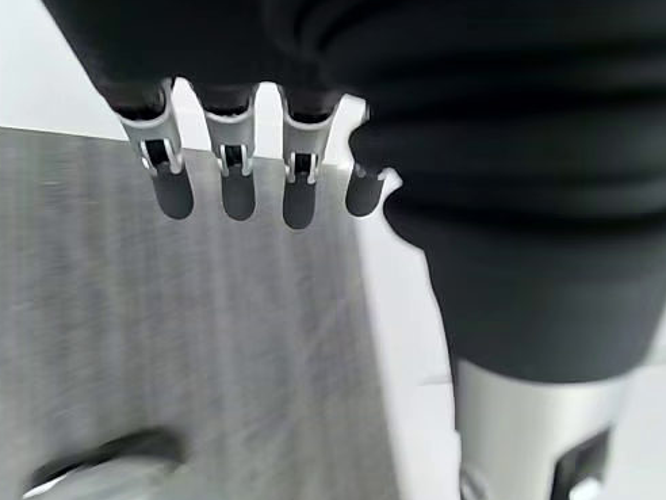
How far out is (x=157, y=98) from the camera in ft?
0.412

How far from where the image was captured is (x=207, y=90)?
130mm

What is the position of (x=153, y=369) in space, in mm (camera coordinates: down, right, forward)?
(172, -260, 576)

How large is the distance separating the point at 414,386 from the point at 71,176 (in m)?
0.628

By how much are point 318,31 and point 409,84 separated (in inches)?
0.64

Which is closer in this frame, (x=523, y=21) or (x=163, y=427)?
(x=523, y=21)

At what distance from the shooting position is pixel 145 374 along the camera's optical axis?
57.0cm

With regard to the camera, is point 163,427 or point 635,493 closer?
point 635,493

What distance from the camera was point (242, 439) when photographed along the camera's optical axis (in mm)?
588

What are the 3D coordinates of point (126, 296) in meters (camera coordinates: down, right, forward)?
(0.068, -0.305, 0.599)

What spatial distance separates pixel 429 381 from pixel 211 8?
64.2cm

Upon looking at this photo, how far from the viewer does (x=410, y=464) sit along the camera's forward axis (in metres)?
0.676

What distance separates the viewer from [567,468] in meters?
0.061

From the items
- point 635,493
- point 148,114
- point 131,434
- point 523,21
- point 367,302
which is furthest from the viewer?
point 367,302

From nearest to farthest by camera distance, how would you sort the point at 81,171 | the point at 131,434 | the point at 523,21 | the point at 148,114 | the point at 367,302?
the point at 523,21 < the point at 148,114 < the point at 131,434 < the point at 81,171 < the point at 367,302

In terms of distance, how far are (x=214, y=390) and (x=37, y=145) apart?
1.495ft

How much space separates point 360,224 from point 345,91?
2.456ft

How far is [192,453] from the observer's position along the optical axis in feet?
1.824

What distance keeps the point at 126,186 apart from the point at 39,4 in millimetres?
256

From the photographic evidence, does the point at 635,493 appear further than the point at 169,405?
No

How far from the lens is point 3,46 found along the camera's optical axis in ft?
1.630

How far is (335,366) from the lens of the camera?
688 mm

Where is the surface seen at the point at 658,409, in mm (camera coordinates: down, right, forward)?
(135, 271, 357)
